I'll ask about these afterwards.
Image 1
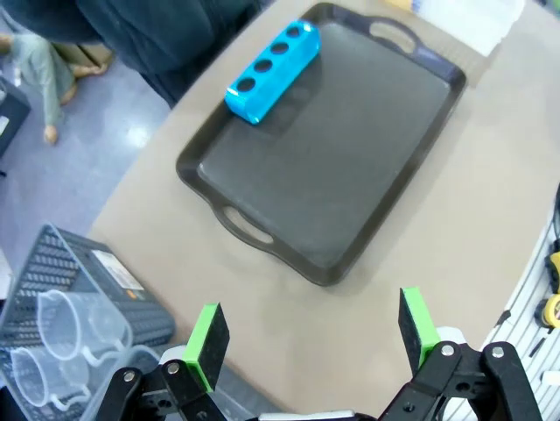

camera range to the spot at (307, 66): 46.6 centimeters
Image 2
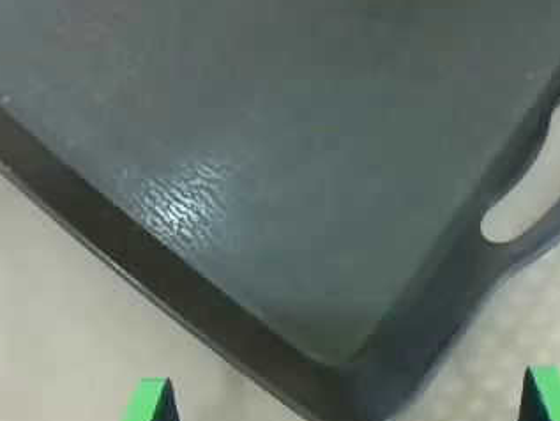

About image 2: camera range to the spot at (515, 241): 24.2 centimeters
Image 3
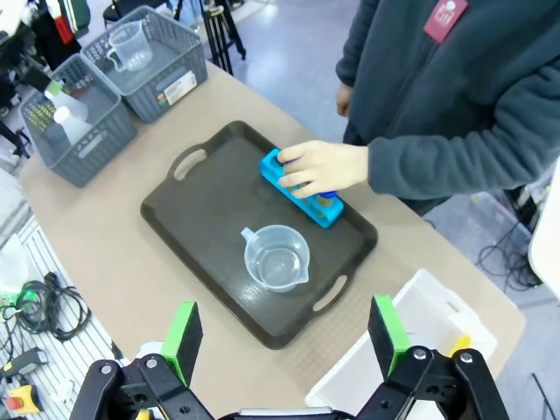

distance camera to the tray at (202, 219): 60.6 centimeters
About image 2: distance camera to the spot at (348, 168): 26.6 centimeters
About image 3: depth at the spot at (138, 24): 67.2 centimeters
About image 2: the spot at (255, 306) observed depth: 25.7 centimeters
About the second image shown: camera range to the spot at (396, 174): 26.7 centimeters
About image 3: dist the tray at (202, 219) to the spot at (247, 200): 9.6 centimeters
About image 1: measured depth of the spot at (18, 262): 160.0 centimeters
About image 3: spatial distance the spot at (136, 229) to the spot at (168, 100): 30.9 centimeters
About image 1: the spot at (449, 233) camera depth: 39.0 centimeters
